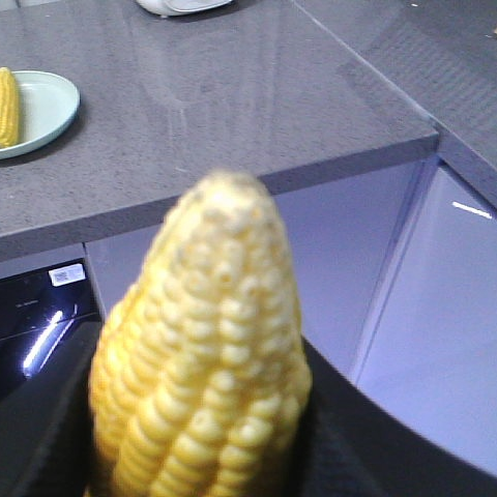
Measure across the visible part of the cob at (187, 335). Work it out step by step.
True size ≈ 3.6 cm
Edges: (102, 332), (300, 339)
Size in the image = sqrt((300 - 102)^2 + (339 - 332)^2) = 198 px
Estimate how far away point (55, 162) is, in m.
0.649
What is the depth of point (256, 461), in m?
0.081
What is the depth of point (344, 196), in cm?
63.9
